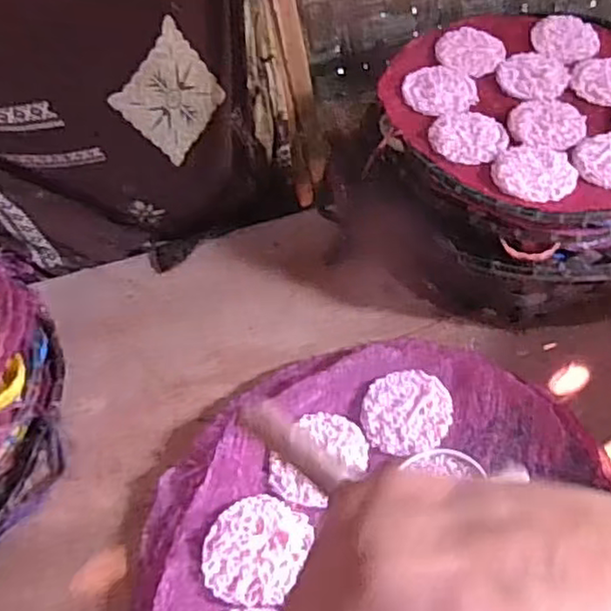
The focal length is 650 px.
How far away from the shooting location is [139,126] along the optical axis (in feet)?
2.345

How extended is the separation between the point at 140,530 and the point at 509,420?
12.49 inches

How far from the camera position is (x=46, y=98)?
2.218 feet

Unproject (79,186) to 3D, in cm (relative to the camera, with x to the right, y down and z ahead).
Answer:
(-22.6, -13.3, 77.1)

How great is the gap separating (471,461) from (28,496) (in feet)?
1.236

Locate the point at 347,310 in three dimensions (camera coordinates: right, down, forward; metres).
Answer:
(0.053, 0.003, 0.717)

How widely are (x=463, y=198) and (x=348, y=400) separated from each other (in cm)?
21.9

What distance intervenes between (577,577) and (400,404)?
0.408 meters

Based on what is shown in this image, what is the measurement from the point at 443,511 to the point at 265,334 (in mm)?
524

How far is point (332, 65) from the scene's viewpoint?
0.876 metres

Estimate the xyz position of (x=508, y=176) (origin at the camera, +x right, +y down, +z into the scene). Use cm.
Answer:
(19.8, -12.4, 59.4)

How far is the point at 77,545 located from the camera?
2.021 ft

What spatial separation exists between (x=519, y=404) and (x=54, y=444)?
41.9cm

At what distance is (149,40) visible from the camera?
2.133 feet

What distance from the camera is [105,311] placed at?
2.519ft

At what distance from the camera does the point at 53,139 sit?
71.5 centimetres

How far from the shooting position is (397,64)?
2.404 ft

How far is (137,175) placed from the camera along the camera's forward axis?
0.776m
